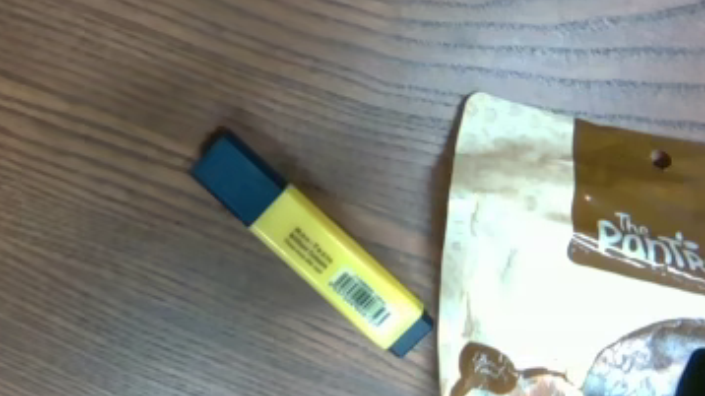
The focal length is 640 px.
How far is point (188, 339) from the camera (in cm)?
28.1
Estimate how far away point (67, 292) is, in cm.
28.3
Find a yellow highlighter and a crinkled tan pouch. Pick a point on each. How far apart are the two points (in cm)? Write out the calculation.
Yellow highlighter: at (237, 176), depth ≈ 25.2 cm
Crinkled tan pouch: at (648, 247), depth ≈ 22.5 cm
Difference across the image ≈ 14.9 cm
Depth difference = 25.2 - 22.5 = 2.7 cm
Straight-line distance = sqrt(difference across the image^2 + depth difference^2) = sqrt(14.9^2 + 2.7^2) = 15.1 cm
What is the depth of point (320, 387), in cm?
27.9
